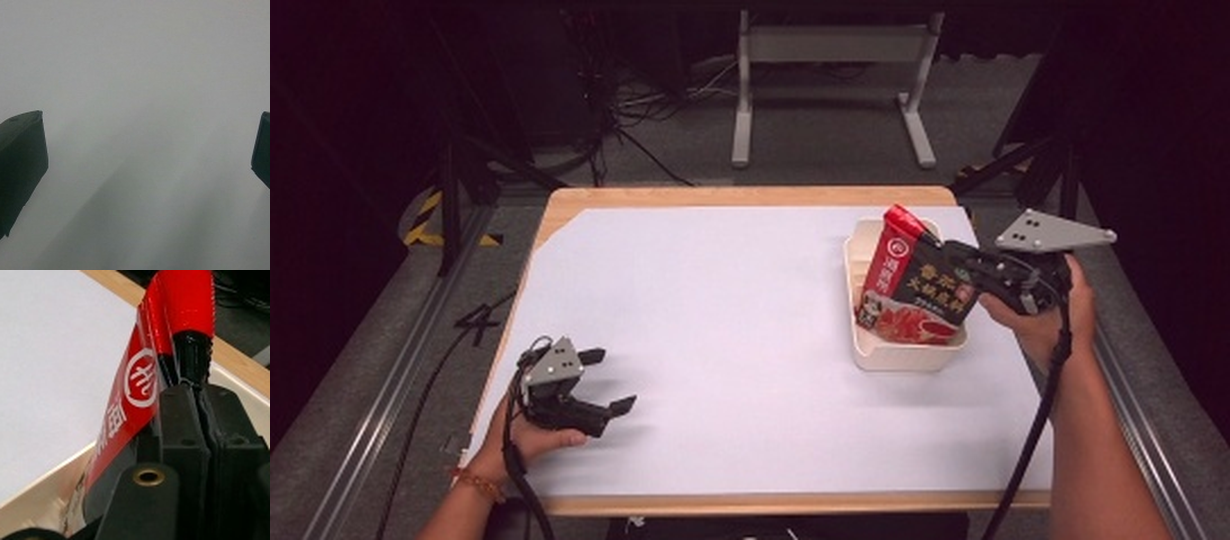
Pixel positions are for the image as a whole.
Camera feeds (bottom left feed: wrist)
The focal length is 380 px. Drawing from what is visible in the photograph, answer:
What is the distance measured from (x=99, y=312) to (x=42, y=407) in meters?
0.17

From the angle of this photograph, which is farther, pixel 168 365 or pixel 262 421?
pixel 262 421

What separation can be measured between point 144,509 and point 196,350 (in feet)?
0.24

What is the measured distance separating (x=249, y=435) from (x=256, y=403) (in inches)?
9.57

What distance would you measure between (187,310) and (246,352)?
1.57 m

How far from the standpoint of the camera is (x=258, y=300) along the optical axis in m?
1.88

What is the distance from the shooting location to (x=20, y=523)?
0.26 metres

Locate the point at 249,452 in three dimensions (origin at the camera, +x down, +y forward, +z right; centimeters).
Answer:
(1.0, 7.7, 2.4)

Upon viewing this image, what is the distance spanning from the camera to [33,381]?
383 mm

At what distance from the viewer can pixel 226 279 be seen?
2007 mm

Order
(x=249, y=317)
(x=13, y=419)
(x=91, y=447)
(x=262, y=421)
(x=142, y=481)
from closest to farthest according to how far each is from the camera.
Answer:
(x=142, y=481) → (x=91, y=447) → (x=262, y=421) → (x=13, y=419) → (x=249, y=317)

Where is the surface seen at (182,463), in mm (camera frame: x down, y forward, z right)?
(12, 78, 10)

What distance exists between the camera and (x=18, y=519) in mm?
259

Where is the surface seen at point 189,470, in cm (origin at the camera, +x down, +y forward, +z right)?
(1.3, 7.8, 1.1)

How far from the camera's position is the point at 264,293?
194.1cm

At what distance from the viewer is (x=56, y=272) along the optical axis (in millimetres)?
521

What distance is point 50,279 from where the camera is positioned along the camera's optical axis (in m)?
0.51

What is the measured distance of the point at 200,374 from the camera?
0.12m

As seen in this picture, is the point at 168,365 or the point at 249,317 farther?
the point at 249,317

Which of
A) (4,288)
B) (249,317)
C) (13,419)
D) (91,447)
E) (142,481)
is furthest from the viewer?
(249,317)

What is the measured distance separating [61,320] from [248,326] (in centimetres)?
148.5

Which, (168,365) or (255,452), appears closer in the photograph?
(255,452)

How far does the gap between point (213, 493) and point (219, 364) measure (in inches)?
15.91
